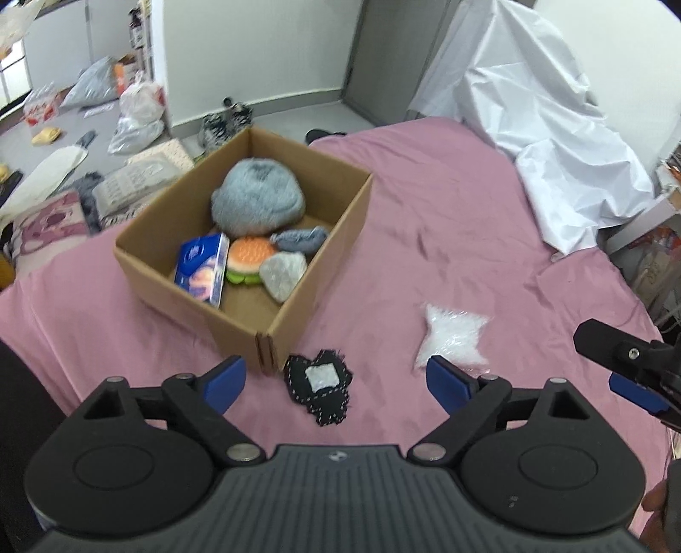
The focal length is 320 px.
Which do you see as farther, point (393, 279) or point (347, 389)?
point (393, 279)

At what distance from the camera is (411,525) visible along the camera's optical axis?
0.040 m

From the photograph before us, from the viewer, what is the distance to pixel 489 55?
514 mm

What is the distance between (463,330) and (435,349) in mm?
34

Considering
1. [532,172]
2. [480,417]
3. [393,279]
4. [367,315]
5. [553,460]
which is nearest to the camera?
[553,460]

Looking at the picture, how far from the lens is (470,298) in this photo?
0.338m

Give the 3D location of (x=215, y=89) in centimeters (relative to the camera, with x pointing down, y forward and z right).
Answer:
(-81.2, 107.4, -50.8)

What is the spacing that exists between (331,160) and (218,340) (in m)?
0.202

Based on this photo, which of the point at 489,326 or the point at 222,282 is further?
the point at 489,326

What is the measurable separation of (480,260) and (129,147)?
51.85 inches

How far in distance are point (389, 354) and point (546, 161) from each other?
582 millimetres

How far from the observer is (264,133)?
1.020 feet

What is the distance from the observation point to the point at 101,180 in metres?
0.920

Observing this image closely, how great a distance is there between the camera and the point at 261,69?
1.121m

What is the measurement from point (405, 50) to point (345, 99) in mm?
489

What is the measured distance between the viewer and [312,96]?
140.5 centimetres

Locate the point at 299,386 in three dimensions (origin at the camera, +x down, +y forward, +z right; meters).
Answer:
(0.087, 0.259, -0.031)

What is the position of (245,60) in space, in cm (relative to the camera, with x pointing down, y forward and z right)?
(-93.1, 103.6, -38.0)

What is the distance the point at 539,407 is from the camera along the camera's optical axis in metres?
0.070

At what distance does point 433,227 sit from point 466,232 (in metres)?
0.052

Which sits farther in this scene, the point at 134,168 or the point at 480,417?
the point at 134,168

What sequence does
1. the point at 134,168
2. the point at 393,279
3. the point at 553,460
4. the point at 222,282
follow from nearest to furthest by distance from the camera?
the point at 553,460 → the point at 222,282 → the point at 393,279 → the point at 134,168

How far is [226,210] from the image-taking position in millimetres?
289
